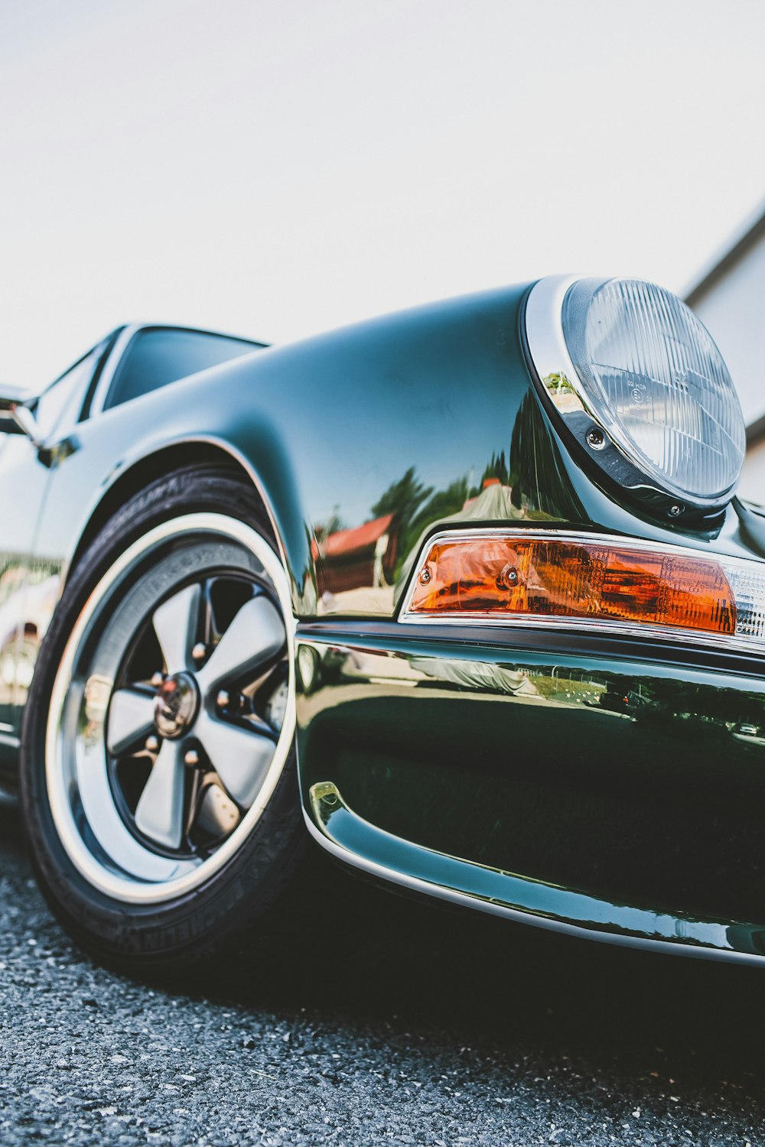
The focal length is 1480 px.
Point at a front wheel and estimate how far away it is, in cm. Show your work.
Position in the image: (165, 729)
Edges: (144, 963), (193, 470)
Size in the image = sqrt((193 - 144)**2 + (963 - 470)**2) = 495 px
Actual size ~ 55.1 cm
Depth = focal length * actual size / size in the image = 1480 * 55.1 / 495 = 164.7 cm
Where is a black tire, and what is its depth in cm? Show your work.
Position in the image: (255, 852)
Edges: (148, 488), (158, 969)
Size in the image = sqrt((158 - 148)**2 + (969 - 488)**2) = 481 px
Actual size ~ 51.3 cm
Depth = focal length * actual size / size in the image = 1480 * 51.3 / 481 = 157.8 cm
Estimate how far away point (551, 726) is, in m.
1.294
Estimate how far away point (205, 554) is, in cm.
168.4
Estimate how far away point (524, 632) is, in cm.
131.5
